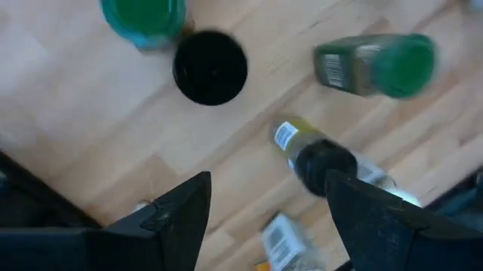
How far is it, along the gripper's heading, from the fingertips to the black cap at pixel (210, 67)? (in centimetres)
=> 5.0 centimetres or so.
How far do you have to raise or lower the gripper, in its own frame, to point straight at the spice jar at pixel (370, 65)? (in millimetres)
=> The TCP, moving up or down in gripper coordinates to center on the spice jar at pixel (370, 65), needs to go 45 millimetres up.
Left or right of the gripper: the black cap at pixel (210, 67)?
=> Left.
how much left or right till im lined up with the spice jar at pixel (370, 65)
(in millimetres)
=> 81 millimetres right to line up with the spice jar at pixel (370, 65).
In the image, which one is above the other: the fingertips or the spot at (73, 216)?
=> In the image, the fingertips are above the spot at (73, 216).
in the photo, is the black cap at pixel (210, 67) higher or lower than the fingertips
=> In the photo, the black cap at pixel (210, 67) appears higher than the fingertips.
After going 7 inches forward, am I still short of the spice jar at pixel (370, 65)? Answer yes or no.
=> No.
